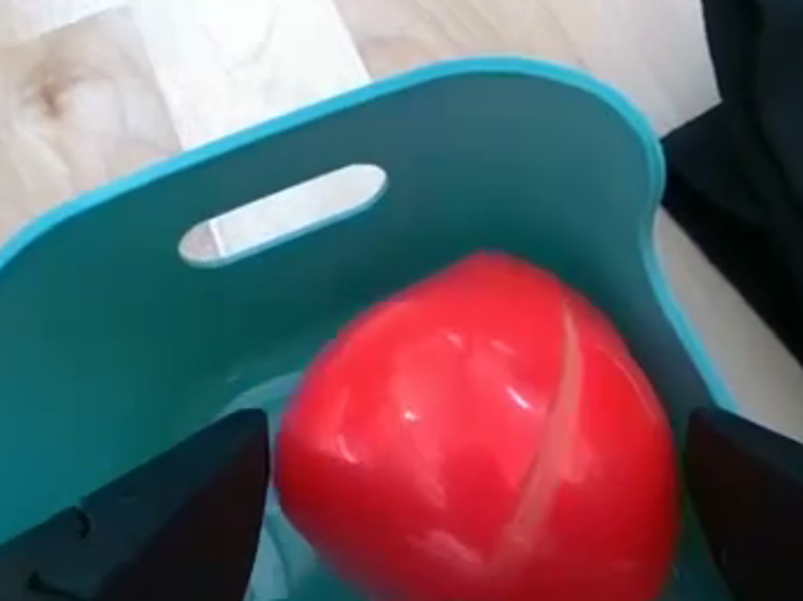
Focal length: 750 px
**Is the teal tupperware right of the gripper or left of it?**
Left

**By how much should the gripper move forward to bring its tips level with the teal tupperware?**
1.1 centimeters

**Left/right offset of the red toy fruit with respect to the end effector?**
Left: 0.2 centimeters

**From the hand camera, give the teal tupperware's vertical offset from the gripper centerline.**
Up: 1.2 centimeters

